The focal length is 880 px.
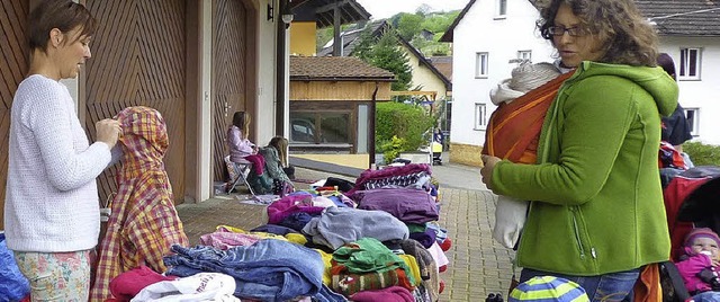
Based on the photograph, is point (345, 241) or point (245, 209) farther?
point (245, 209)

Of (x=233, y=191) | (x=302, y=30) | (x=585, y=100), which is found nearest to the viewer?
(x=585, y=100)

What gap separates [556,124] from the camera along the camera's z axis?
270cm

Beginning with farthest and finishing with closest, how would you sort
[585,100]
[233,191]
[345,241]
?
1. [233,191]
2. [345,241]
3. [585,100]

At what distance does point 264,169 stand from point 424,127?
20760mm

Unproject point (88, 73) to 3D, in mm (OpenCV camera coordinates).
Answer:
(-2406, -682, 7820)

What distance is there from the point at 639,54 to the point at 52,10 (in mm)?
1956

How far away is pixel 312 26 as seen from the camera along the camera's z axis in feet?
91.7

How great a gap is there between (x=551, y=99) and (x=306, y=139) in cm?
1996

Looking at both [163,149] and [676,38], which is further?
[676,38]

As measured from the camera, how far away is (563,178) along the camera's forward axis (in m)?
2.60

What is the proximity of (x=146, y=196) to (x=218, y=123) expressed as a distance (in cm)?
847

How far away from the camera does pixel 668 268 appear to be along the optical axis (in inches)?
124

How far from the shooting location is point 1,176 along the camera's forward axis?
20.1 feet

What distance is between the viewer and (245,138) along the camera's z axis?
486 inches

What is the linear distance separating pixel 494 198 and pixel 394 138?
13796 millimetres

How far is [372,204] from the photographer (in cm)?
451

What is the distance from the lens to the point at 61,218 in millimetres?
3010

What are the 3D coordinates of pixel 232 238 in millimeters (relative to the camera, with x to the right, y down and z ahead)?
(-512, 350, 3541)

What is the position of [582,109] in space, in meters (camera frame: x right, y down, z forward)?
(0.65, -0.12, 2.58)

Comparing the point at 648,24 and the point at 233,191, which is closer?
the point at 648,24

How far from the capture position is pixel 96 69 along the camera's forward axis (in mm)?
7996

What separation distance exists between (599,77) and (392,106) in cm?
3099
